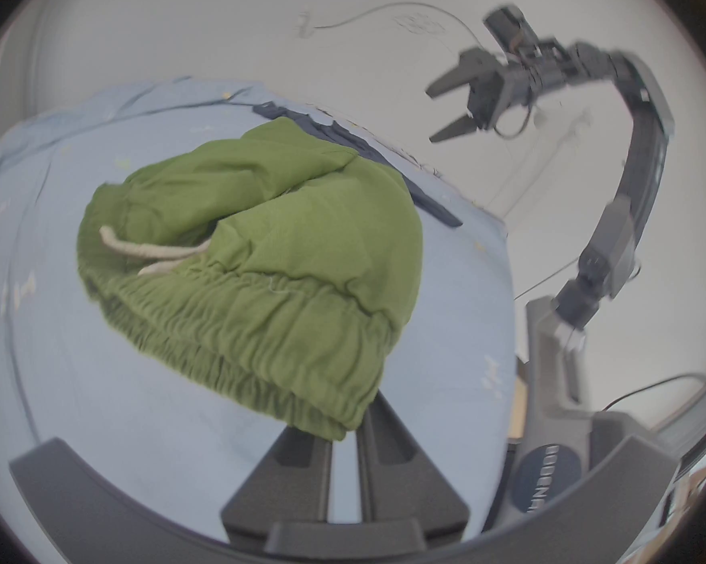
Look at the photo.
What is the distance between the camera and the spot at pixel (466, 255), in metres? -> About 0.360 m.
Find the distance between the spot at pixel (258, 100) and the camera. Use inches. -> About 21.2 in.
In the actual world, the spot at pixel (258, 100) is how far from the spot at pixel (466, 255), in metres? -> About 0.819 m.
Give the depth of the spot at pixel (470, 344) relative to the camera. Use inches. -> About 8.4 in.
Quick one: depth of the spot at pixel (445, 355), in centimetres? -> About 18.8 cm.
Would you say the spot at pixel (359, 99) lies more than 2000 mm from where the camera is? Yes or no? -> No.
